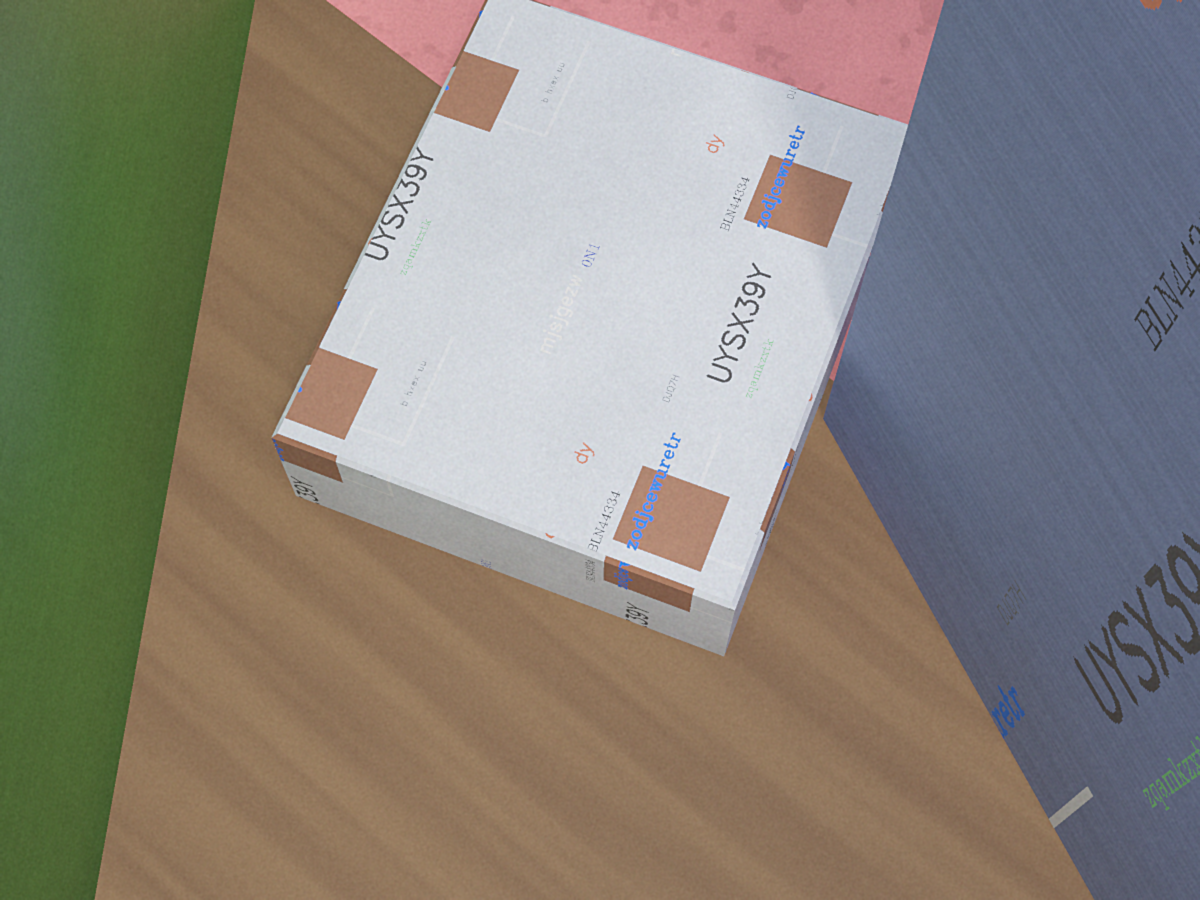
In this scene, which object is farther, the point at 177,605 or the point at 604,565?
the point at 177,605

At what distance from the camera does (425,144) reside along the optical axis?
311 millimetres

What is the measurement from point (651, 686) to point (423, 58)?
0.124 metres

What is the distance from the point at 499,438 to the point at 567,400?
0.040ft

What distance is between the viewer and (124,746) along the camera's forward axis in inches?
11.93

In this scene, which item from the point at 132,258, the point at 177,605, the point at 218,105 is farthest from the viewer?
the point at 218,105

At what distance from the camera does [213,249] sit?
0.335m

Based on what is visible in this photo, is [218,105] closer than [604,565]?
No

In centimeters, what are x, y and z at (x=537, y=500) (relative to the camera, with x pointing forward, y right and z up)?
(28.9, -0.9, -0.8)

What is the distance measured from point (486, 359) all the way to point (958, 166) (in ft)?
0.314

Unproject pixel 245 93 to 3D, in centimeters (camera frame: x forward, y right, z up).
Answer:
(34.7, -6.4, 6.5)

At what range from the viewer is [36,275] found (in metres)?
0.244

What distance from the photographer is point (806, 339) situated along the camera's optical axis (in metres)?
0.299

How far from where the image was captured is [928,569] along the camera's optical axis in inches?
11.91

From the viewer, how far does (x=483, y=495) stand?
28.9 cm

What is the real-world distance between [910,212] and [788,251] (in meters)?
0.059

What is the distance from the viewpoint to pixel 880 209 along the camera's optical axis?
0.307m

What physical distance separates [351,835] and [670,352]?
9.0cm

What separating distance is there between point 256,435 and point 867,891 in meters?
0.125

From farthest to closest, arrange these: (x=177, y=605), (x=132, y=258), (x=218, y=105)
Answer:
(x=218, y=105), (x=177, y=605), (x=132, y=258)

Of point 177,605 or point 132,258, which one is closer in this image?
point 132,258

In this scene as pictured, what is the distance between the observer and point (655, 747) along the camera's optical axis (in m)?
0.303

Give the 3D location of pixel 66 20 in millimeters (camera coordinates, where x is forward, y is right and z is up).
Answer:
(248, -69, 56)
